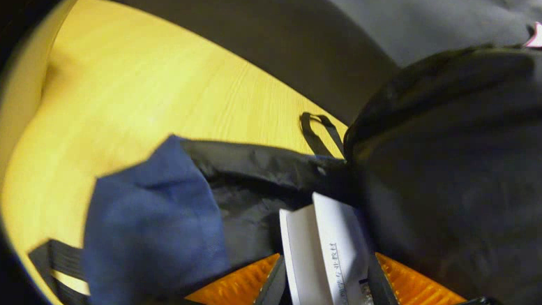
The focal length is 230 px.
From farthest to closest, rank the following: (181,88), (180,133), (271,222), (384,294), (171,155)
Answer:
(181,88) > (180,133) > (271,222) > (171,155) > (384,294)

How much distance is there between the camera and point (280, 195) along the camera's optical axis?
0.591 feet

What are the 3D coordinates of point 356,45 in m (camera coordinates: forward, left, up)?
(0.335, -0.135, 0.220)

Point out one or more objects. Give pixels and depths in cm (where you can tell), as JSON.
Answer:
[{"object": "table", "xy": [120, 88]}, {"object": "open schoolbag", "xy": [155, 228]}, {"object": "white book", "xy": [333, 291], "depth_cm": 9.8}]

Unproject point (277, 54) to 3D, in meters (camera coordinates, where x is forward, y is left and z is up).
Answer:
(0.373, 0.000, 0.202)

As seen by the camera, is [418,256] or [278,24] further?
[278,24]

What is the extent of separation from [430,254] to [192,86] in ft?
0.99

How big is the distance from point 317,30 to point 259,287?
1.297 ft

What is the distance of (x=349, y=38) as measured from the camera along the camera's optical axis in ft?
1.07

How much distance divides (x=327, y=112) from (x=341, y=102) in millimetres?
41

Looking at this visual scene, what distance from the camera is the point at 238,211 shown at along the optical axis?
0.527 feet

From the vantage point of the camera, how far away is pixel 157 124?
196mm

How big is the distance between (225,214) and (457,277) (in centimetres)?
15.8

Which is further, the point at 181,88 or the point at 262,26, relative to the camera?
the point at 262,26

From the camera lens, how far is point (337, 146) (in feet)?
1.27

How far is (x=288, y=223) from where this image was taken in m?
0.15

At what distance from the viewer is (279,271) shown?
0.12 metres

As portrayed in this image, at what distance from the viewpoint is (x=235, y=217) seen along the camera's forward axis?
0.513ft
